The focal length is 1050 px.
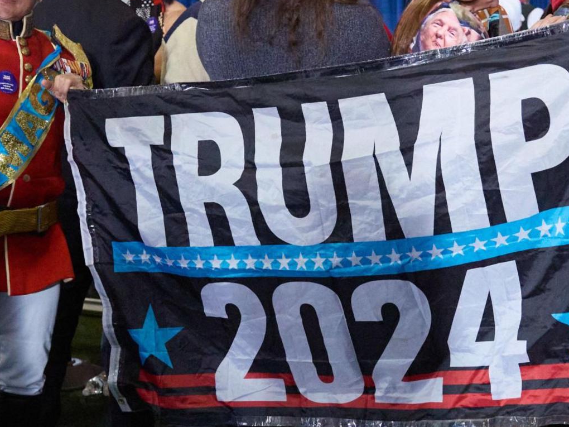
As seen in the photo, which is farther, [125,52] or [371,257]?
[125,52]

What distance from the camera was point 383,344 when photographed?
273cm

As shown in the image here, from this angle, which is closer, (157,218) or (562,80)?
(562,80)

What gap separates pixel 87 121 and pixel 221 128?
1.32 feet

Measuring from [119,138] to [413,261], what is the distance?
35.7 inches

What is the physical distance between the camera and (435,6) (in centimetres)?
287

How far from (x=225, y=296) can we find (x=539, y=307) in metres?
0.85

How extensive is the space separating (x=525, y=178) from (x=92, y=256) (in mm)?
1248

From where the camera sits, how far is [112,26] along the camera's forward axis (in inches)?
128

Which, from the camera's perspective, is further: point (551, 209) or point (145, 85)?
point (145, 85)

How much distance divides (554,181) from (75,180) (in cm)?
135

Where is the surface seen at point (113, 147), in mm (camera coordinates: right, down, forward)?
(-478, -186, 2977)

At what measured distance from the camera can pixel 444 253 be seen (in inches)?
104

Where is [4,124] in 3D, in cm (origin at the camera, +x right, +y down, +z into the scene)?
(-74, -24, 281)

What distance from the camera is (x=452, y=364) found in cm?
266

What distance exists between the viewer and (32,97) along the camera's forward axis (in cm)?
289

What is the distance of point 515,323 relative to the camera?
8.46 ft

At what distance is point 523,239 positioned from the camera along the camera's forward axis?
8.36 ft

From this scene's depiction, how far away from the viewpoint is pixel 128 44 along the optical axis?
324 cm

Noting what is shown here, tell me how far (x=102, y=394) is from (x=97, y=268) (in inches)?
63.0

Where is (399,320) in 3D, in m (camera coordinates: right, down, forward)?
(0.30, 0.28, 2.70)
